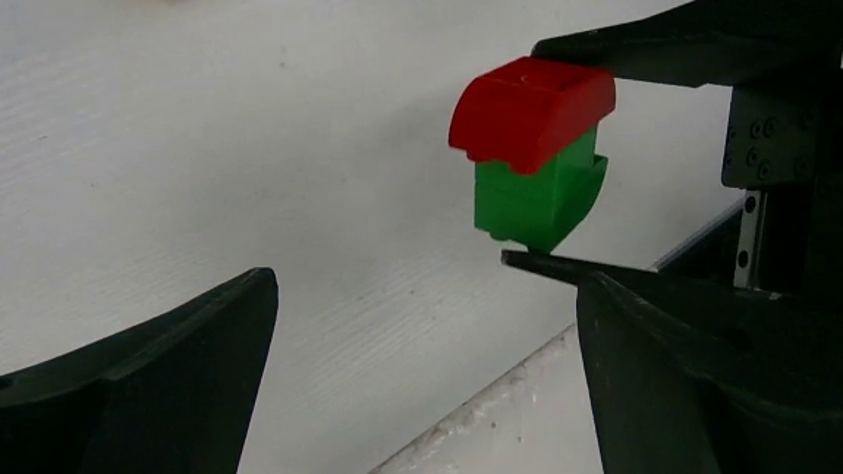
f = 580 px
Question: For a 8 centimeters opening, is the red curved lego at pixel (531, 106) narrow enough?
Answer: yes

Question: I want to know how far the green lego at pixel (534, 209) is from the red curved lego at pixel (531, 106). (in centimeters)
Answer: 3.9 centimeters

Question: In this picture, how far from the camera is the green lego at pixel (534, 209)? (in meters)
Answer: 0.197 meters

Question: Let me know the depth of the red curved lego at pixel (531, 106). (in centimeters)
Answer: 17.5 centimeters

